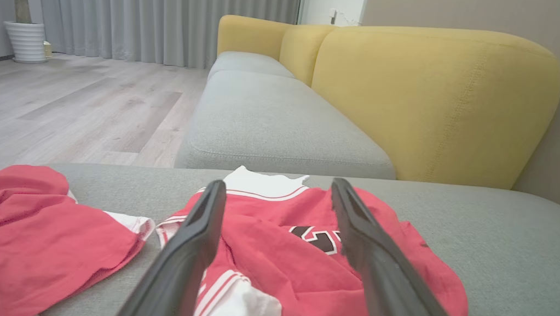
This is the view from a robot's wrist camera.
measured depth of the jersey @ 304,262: 9 inches
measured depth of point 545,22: 27 inches
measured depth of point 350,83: 44 inches
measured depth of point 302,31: 76 inches
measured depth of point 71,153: 44 inches
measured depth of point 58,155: 43 inches
